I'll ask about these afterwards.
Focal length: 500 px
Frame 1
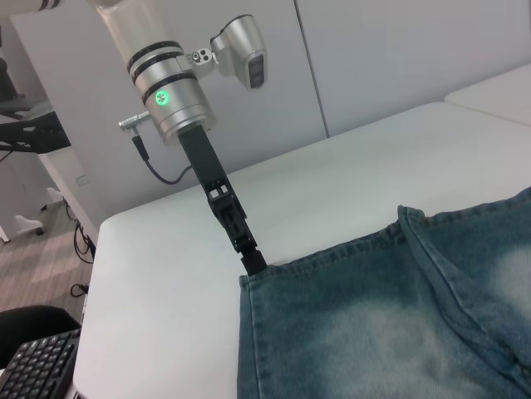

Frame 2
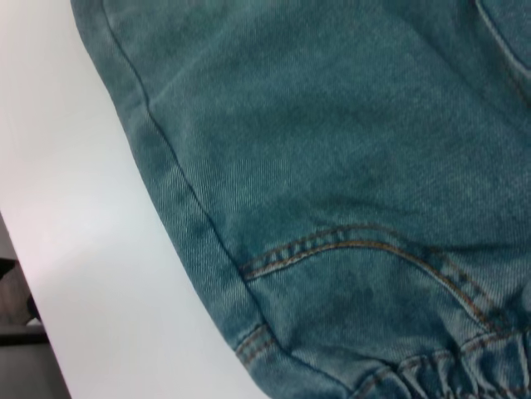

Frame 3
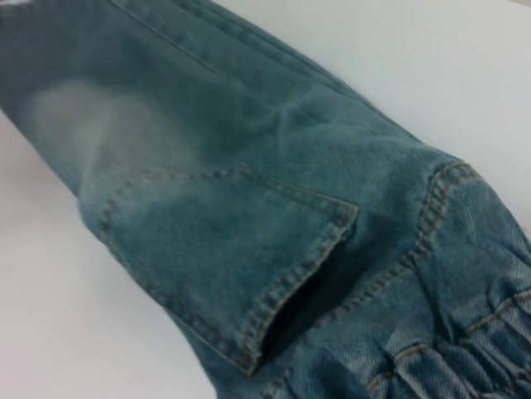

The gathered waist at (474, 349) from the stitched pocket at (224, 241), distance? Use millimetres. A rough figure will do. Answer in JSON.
{"result_mm": 130}
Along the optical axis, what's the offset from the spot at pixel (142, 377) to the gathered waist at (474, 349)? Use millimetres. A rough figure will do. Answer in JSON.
{"result_mm": -68}
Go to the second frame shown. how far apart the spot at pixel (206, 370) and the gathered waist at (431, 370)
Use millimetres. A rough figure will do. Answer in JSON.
{"result_mm": 101}
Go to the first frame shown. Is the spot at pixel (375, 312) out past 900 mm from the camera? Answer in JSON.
{"result": false}
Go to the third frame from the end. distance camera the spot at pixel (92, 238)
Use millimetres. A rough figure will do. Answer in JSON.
{"result_mm": 1540}
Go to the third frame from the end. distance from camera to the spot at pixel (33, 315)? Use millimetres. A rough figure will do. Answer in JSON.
{"result_mm": 1008}
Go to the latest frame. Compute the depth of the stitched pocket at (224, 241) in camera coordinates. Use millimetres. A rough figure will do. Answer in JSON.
{"result_mm": 266}
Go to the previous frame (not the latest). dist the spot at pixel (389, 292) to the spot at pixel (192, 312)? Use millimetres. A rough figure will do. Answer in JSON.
{"result_mm": 98}
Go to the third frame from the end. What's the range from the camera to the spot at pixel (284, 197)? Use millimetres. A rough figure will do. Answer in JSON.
{"result_mm": 686}
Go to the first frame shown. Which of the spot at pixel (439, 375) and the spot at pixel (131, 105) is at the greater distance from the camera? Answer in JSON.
{"result": "spot at pixel (131, 105)"}
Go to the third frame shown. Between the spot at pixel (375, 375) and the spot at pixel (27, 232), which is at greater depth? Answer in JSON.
{"result": "spot at pixel (27, 232)"}
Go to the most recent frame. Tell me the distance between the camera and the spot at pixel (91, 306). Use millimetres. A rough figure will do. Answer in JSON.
{"result_mm": 317}
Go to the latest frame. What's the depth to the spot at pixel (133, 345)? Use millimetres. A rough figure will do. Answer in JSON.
{"result_mm": 299}
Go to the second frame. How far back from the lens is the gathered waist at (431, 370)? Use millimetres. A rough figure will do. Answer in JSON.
{"result_mm": 192}
